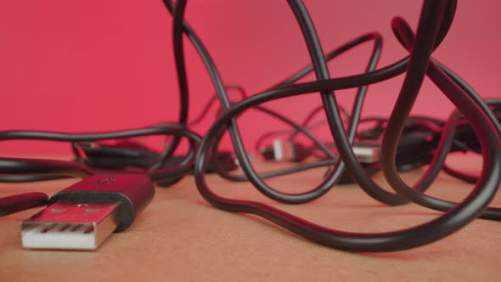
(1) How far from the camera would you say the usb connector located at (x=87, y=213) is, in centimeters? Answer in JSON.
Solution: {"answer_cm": 6.9}
